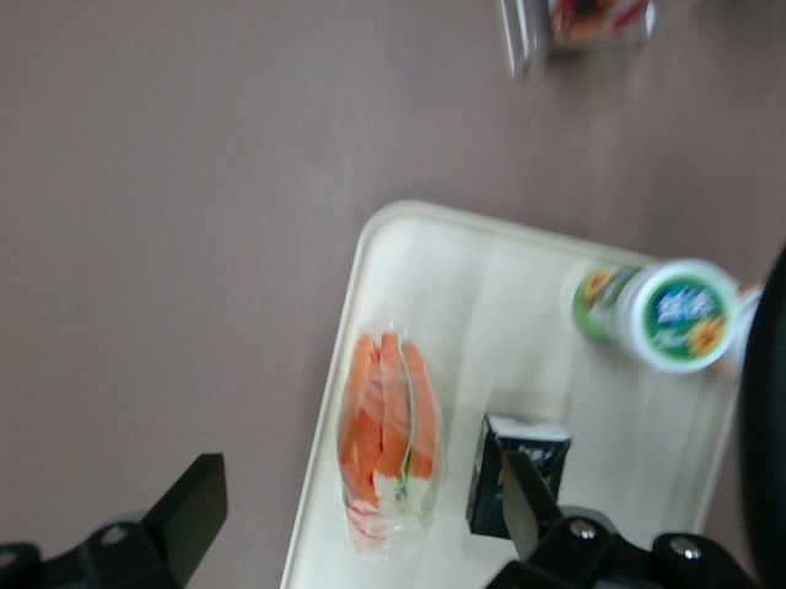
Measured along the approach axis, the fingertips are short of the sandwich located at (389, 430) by 12cm.
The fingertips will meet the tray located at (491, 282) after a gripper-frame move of 7cm to the right, 4cm up and 16cm forward.
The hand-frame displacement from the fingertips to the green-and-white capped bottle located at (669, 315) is 14cm to the right, 3cm up and 8cm forward.
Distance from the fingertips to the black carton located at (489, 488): 17cm.
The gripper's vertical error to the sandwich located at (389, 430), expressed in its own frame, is 4cm down.
